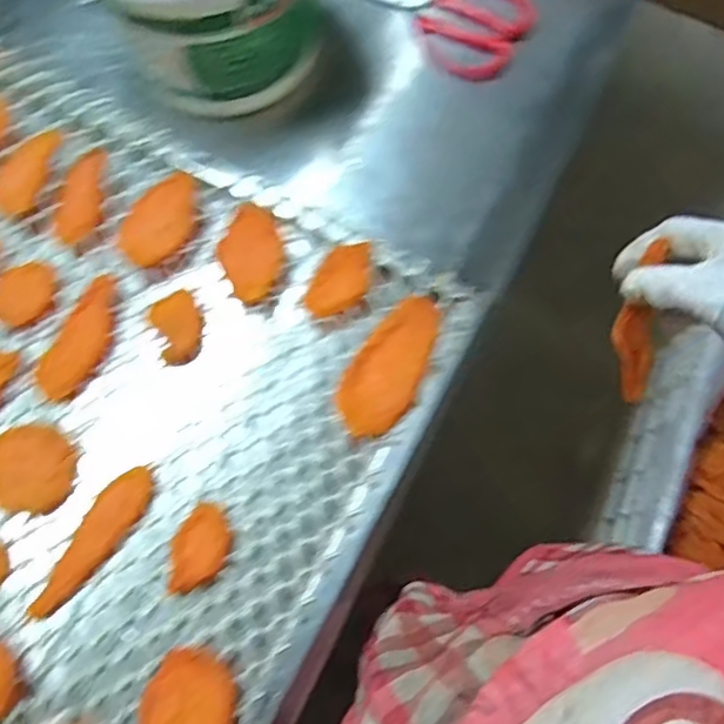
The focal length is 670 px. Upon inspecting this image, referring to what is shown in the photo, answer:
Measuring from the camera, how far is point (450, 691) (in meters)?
0.321

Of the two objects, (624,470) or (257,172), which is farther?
(624,470)

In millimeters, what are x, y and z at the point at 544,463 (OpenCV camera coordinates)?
(340, 189, 1251)

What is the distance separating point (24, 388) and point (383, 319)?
0.919 ft

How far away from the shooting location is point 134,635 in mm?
467

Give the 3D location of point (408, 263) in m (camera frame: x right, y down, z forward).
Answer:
(0.037, -0.079, 0.541)

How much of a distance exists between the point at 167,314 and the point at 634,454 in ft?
3.090

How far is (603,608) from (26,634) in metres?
0.401

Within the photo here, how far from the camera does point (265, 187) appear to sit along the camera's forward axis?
558 mm

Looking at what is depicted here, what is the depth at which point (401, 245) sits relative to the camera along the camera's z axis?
1.803ft

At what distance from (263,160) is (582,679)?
0.471m

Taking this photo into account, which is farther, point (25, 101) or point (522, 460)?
point (522, 460)

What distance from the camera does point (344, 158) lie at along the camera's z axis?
0.582 meters

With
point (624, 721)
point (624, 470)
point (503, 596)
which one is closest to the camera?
point (624, 721)

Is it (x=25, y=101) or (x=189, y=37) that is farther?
(x=25, y=101)

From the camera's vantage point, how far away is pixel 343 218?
0.553m

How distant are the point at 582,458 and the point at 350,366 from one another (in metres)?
0.859

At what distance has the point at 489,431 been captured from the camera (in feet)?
4.105

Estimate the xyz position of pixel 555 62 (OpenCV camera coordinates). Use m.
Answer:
(0.173, -0.268, 0.602)

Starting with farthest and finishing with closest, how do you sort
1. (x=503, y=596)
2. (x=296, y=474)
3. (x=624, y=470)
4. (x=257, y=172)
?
1. (x=624, y=470)
2. (x=257, y=172)
3. (x=296, y=474)
4. (x=503, y=596)

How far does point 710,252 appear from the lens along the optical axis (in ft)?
1.328

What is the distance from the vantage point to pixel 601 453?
4.060 feet

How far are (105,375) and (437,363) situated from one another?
0.840 feet
